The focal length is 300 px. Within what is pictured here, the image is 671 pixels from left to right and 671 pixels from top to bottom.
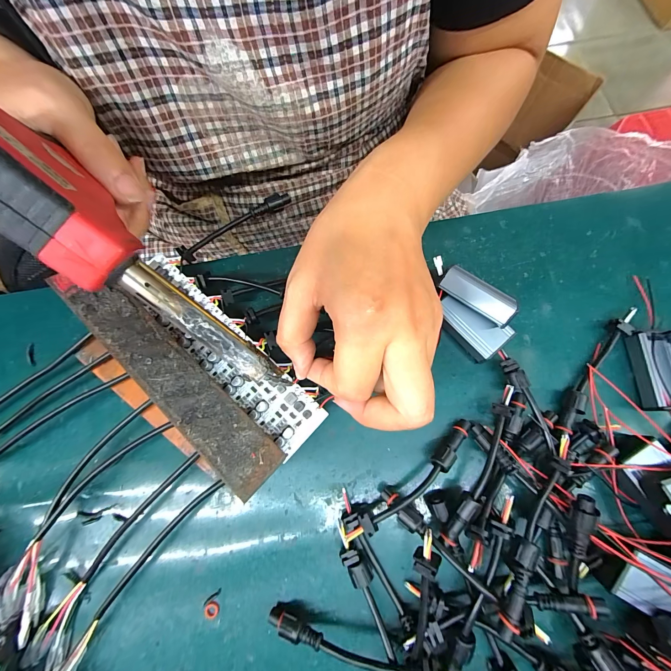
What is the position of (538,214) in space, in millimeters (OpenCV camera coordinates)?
(163, -98, 240)

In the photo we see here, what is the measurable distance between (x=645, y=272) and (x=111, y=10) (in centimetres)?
37.3

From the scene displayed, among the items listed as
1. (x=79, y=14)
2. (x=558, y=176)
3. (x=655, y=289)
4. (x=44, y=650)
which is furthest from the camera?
(x=558, y=176)

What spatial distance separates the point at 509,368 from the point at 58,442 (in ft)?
1.05

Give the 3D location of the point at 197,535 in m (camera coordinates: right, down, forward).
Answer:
(-0.090, 0.131, 0.195)

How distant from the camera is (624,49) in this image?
132.0 centimetres

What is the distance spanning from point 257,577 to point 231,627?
30mm

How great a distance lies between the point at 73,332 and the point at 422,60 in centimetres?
33.1

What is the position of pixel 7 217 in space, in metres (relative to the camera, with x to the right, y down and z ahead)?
(-0.124, -0.045, 0.113)

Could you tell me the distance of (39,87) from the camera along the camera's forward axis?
0.15 meters

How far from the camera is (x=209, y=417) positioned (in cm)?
17.2

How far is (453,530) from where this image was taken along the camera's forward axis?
0.567ft

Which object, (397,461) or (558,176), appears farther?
(558,176)

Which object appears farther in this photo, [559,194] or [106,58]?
[559,194]

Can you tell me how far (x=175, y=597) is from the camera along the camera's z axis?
0.616 feet

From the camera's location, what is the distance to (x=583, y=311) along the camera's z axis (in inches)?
8.57

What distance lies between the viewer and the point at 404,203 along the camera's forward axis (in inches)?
6.38

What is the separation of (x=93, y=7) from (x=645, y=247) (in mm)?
382

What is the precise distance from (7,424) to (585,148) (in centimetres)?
77.5

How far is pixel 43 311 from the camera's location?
0.24m

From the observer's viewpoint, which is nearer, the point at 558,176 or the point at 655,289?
the point at 655,289

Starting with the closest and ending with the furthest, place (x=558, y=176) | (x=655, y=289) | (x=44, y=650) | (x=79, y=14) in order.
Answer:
(x=79, y=14), (x=44, y=650), (x=655, y=289), (x=558, y=176)

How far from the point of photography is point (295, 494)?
0.20 metres
